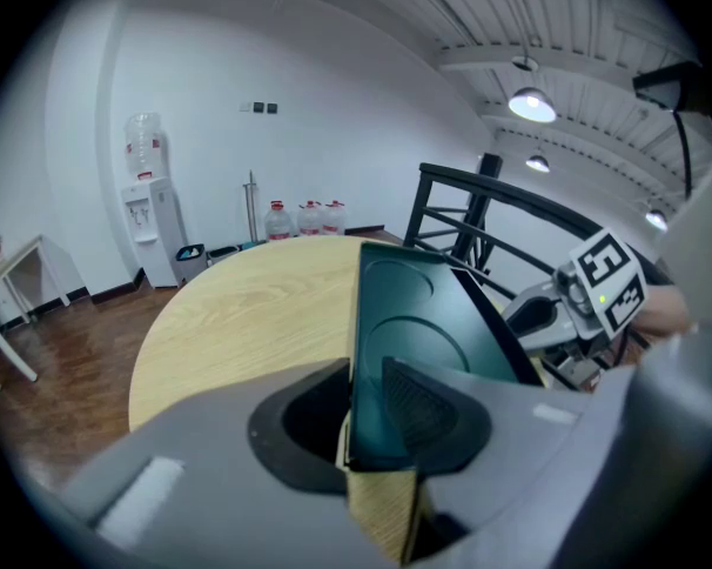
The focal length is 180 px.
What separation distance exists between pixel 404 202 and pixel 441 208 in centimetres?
181.5

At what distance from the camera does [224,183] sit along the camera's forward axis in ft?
3.807

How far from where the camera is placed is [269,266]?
1.062 feet

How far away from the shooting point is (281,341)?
8.22 inches

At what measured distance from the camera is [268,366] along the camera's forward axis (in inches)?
7.10

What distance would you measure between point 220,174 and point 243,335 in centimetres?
162.7

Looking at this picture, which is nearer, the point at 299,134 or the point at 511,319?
the point at 511,319

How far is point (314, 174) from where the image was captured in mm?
1581

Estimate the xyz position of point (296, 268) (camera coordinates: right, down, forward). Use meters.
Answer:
(-0.116, -0.030, 0.335)

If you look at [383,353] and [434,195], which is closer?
[383,353]

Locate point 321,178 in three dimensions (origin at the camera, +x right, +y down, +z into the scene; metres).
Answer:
(-0.364, -1.100, 1.646)

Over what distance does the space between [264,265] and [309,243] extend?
13.2cm

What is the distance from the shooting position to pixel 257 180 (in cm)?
131.0

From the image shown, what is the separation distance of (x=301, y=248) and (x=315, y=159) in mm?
1608

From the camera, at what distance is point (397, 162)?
2.072m

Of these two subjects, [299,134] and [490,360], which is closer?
[490,360]

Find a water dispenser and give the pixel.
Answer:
(148, 214)

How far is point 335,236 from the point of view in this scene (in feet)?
1.550
